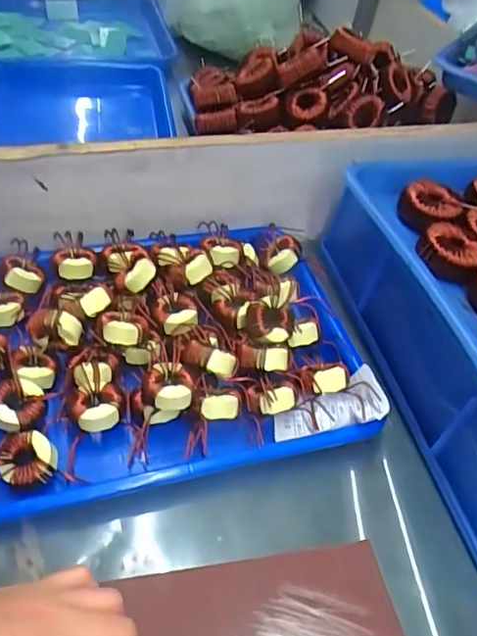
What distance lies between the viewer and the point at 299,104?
60.3cm

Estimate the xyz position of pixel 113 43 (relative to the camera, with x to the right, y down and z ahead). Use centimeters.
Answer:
(-18.7, -40.6, 79.9)

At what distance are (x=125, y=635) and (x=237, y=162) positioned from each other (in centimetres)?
38.8

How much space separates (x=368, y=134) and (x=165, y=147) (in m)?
0.195

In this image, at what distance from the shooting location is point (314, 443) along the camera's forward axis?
16.30 inches

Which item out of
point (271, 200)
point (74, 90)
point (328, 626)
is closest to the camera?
point (328, 626)

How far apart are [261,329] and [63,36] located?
0.677m

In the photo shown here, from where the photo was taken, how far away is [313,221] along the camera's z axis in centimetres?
57.5

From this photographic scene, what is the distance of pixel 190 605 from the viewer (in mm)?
355

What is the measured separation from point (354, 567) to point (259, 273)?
0.830 ft

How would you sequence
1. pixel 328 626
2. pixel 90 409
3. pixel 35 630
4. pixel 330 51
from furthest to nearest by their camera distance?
pixel 330 51
pixel 90 409
pixel 328 626
pixel 35 630

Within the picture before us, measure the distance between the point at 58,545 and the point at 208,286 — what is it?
24.9cm

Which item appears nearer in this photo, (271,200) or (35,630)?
(35,630)

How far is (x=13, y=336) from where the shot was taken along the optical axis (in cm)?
44.0

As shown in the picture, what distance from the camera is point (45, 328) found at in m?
0.419

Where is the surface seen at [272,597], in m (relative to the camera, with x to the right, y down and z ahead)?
(0.022, 0.184, 0.363)

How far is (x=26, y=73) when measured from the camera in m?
0.733

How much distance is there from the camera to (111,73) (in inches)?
29.56

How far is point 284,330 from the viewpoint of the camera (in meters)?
0.450

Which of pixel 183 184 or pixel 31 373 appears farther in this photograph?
pixel 183 184

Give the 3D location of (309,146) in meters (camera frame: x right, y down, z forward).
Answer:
(0.065, -0.162, 0.520)

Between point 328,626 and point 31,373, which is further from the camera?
point 31,373

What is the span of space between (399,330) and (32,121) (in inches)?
22.73
